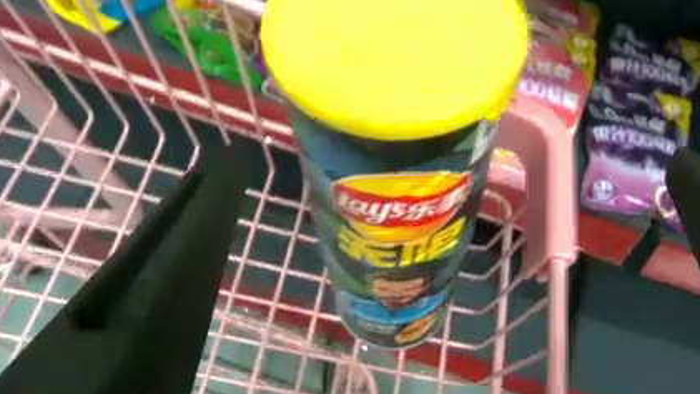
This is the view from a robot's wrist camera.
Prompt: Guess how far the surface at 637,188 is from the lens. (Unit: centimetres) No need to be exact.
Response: around 48 centimetres

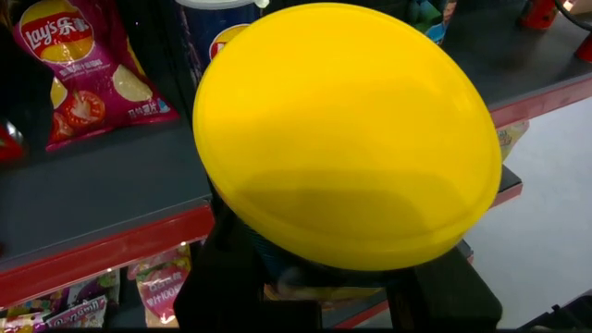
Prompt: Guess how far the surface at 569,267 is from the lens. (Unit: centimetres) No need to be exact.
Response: around 132 centimetres

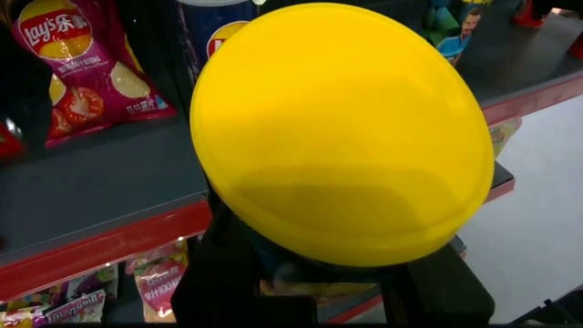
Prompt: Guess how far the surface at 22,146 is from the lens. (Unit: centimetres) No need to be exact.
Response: around 40 centimetres

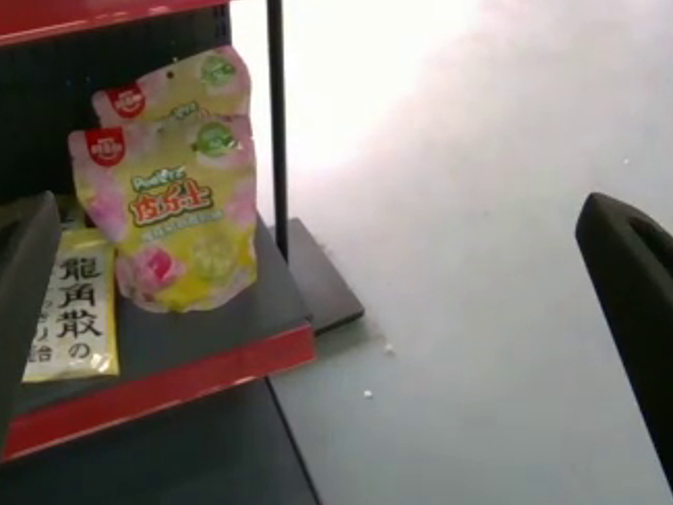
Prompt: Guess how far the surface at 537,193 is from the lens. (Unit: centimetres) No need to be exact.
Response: around 168 centimetres

